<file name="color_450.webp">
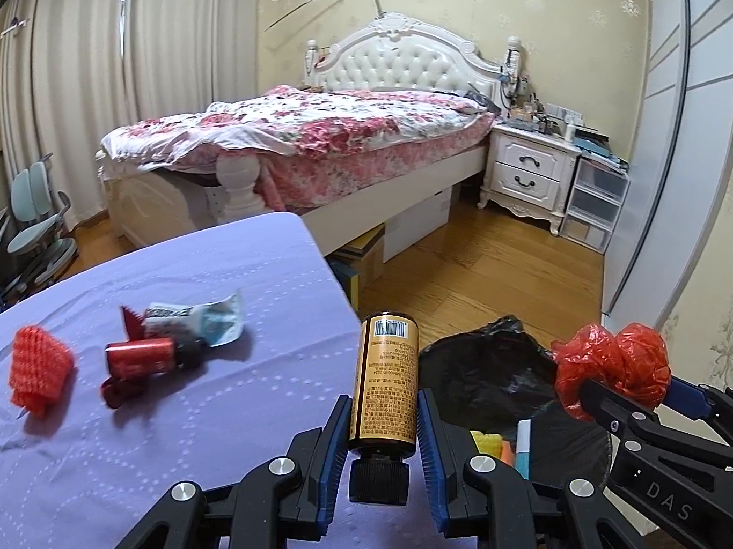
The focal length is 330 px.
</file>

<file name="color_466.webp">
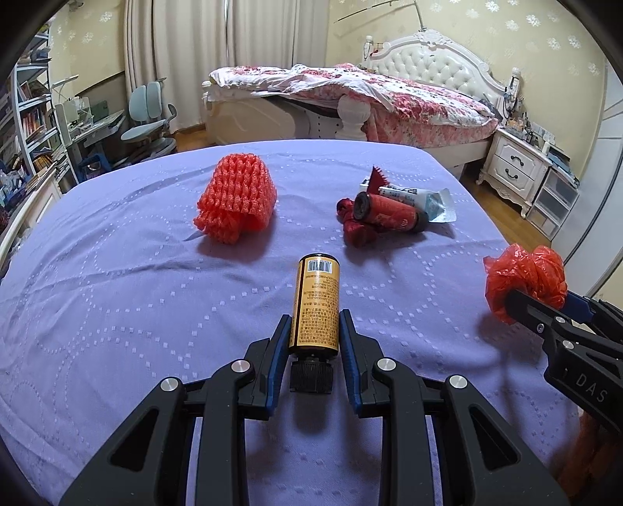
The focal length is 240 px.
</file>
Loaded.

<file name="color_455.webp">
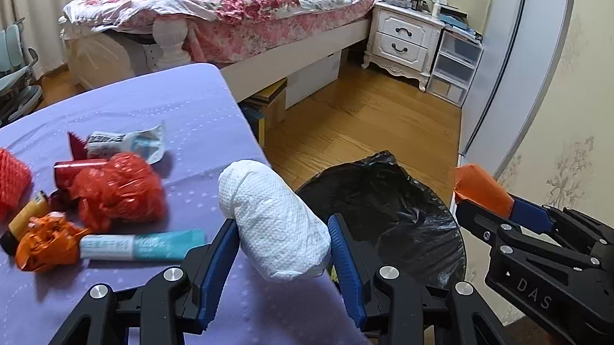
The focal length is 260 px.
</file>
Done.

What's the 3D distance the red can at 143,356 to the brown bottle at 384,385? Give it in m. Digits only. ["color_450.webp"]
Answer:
0.166
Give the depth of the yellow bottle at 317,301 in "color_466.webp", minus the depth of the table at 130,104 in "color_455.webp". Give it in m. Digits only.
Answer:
-0.180
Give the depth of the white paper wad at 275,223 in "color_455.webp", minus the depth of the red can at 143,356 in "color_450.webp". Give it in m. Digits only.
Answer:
-0.068
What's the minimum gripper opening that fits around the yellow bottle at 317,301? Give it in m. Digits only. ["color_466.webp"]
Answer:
0.022
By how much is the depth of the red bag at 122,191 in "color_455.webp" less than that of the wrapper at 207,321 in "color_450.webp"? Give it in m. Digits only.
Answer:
0.062
